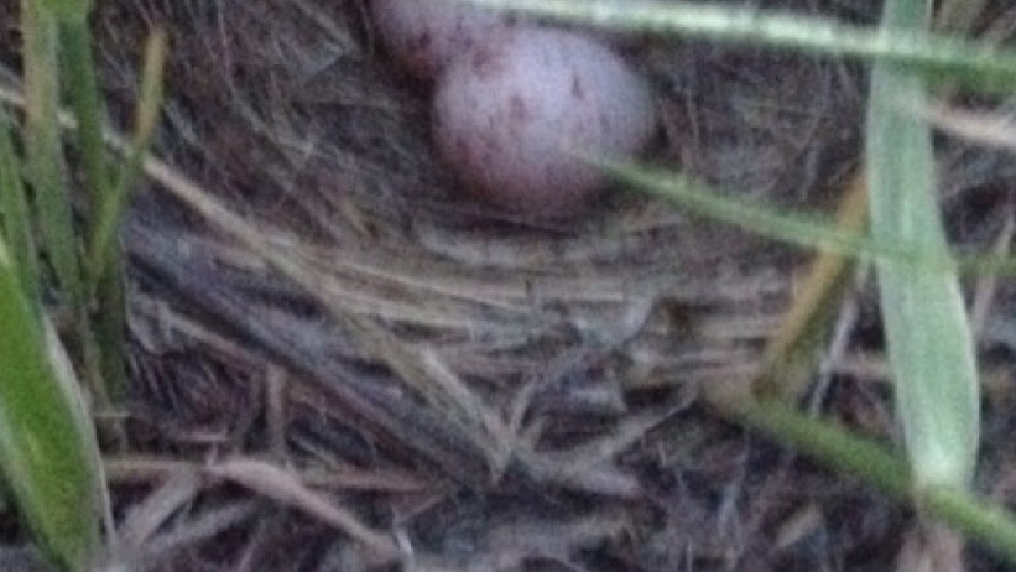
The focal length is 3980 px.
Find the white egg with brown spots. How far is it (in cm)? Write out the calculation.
Position in the image: (540, 119)
Endpoints: (434, 135), (654, 103)
Span in pixels = sqrt((654 - 434)**2 + (135 - 103)**2) = 222 px
Physical span ~ 2.0 cm
Depth = focal length * physical span / span in pixels = 3980 * 2.0 / 222 = 35.9 cm
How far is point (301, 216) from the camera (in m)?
0.354
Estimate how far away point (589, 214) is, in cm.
36.3
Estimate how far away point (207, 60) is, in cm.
36.2
